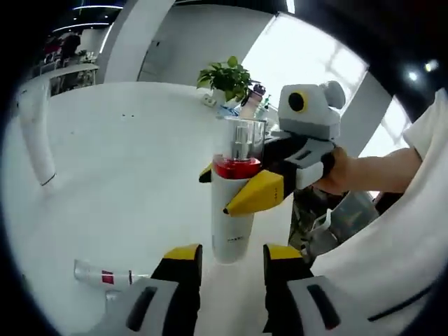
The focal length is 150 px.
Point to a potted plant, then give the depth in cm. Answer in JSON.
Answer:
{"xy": [227, 76], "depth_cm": 72.4}

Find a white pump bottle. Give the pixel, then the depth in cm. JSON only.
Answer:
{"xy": [233, 224], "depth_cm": 13.0}

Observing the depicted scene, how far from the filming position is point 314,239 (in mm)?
929

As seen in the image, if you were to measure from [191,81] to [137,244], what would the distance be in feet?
9.009

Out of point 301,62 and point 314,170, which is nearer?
point 314,170

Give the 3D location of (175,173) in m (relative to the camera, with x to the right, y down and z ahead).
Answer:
(-0.118, -0.009, 0.304)

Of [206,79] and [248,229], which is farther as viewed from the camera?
[206,79]

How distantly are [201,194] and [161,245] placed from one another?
0.452ft

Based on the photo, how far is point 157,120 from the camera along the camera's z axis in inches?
17.10

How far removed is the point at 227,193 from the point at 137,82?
1107 mm

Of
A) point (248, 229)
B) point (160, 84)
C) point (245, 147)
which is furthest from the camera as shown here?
point (160, 84)

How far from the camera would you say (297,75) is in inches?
65.00

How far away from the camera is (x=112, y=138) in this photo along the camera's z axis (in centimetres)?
27.3

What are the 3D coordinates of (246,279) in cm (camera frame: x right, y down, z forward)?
(2.6, 16.3, 19.7)

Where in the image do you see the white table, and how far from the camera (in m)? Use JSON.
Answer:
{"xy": [126, 160], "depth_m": 0.256}

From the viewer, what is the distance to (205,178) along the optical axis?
0.495ft

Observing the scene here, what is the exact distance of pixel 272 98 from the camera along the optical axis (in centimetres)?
194.7

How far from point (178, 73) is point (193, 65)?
0.353m

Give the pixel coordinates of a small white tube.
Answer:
[101, 275]

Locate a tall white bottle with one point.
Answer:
[36,136]

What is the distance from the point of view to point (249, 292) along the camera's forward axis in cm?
17.8

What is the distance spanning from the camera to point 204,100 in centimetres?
80.9
